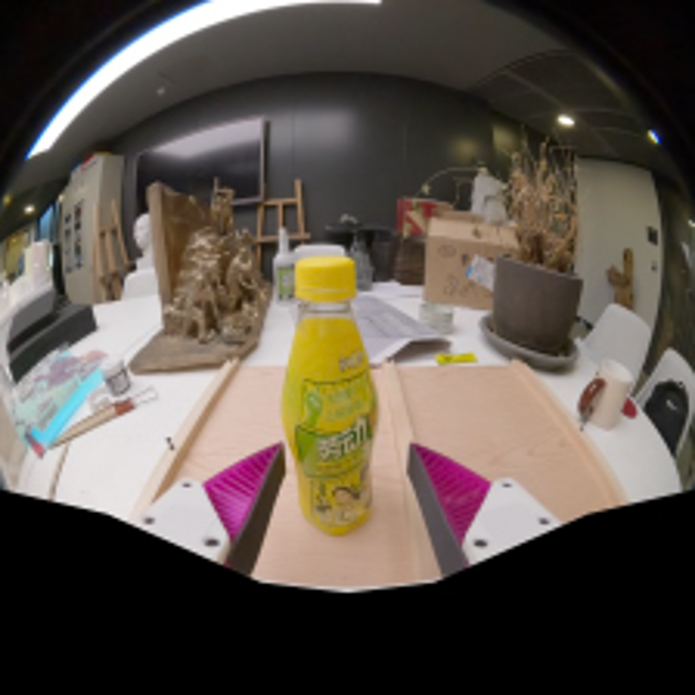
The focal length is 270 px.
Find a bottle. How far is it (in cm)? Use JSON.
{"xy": [330, 398], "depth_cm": 14.2}
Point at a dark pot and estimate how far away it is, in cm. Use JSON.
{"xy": [535, 305], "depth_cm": 43.4}
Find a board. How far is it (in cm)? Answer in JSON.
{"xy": [513, 435], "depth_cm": 30.7}
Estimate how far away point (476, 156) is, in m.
2.026
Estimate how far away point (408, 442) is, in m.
0.294
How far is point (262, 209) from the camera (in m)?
2.131
